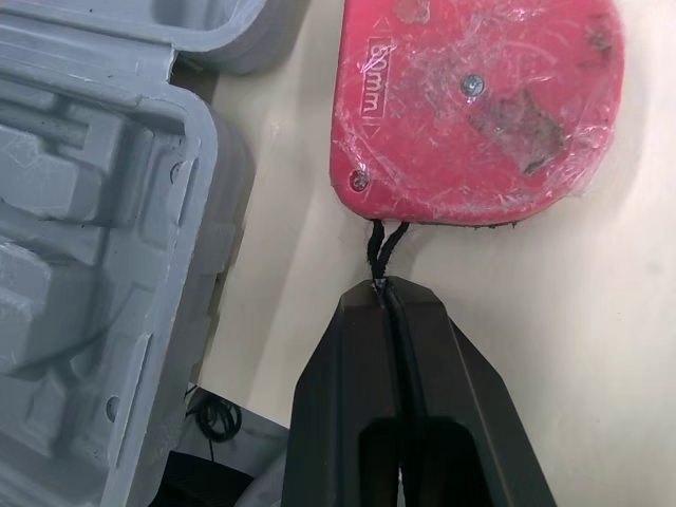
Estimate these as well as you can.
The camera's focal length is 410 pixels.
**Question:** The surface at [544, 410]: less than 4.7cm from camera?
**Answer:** no

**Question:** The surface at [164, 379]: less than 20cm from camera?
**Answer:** yes

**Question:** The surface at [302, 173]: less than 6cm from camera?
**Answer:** no

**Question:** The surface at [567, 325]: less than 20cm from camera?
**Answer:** yes

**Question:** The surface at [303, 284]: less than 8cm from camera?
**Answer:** no

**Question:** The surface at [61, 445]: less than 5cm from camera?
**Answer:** no

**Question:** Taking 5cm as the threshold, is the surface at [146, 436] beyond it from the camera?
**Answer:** yes

